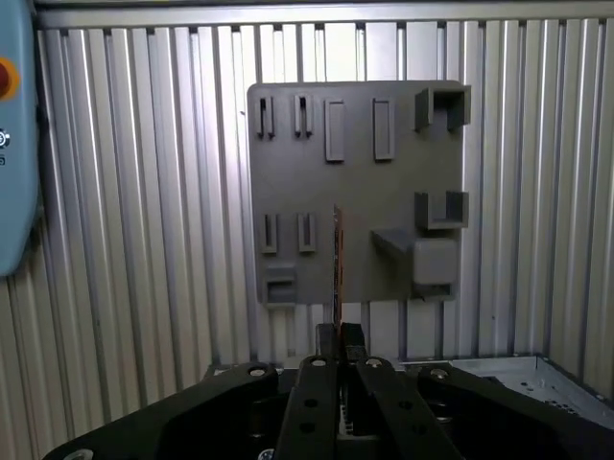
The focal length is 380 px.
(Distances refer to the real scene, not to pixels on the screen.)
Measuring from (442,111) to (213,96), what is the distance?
0.727 ft

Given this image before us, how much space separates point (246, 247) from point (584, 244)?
35.3 centimetres

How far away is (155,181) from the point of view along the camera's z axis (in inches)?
14.52

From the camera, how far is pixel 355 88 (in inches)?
14.07

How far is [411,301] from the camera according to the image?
1.296 ft

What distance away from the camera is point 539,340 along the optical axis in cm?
40.5

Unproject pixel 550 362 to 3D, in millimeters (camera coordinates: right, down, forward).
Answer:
(249, 132, 385)

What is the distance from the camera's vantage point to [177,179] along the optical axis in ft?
1.22

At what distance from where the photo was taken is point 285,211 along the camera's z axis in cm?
37.1

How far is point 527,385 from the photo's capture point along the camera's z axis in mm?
369

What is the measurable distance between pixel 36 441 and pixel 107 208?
0.26 m

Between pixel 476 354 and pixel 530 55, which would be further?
pixel 476 354

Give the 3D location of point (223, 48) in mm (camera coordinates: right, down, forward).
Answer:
(-80, -176, 357)

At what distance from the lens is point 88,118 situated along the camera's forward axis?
1.179 feet

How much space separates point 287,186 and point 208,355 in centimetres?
19.3

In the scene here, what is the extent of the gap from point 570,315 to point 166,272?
0.43 meters

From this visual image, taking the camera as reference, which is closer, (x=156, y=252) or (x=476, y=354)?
(x=156, y=252)

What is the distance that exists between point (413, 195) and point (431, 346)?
16.3 centimetres

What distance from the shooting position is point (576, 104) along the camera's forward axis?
0.38 meters

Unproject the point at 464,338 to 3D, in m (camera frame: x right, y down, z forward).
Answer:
(0.168, 0.112, 0.403)

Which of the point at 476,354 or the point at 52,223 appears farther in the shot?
the point at 476,354
